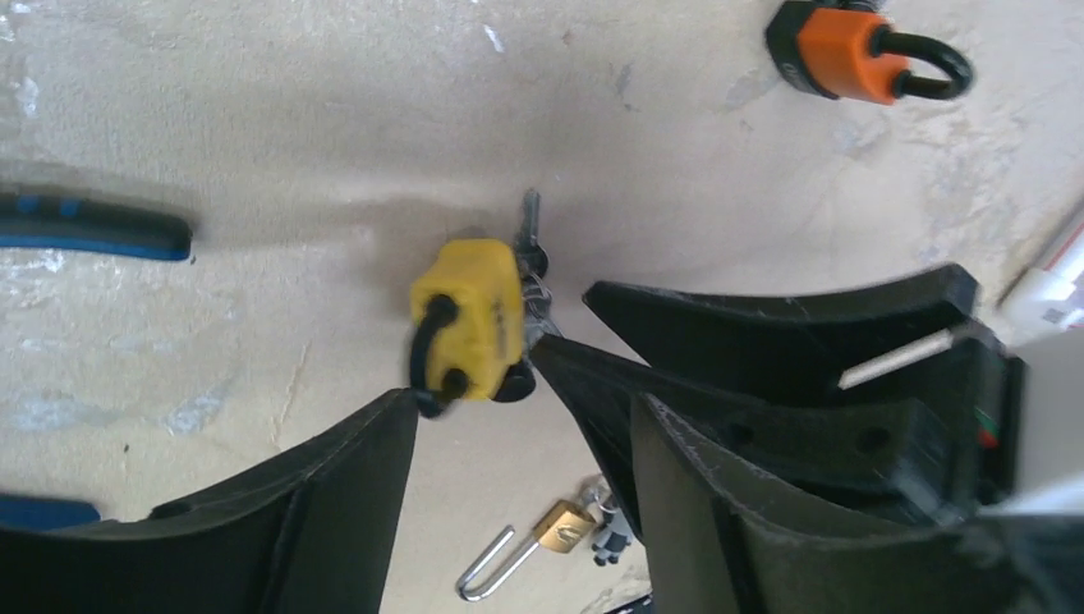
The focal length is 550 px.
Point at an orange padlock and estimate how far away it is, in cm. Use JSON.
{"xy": [851, 49], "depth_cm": 19.4}
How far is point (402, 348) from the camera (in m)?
0.214
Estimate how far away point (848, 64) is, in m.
0.201
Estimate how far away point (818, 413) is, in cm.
13.5
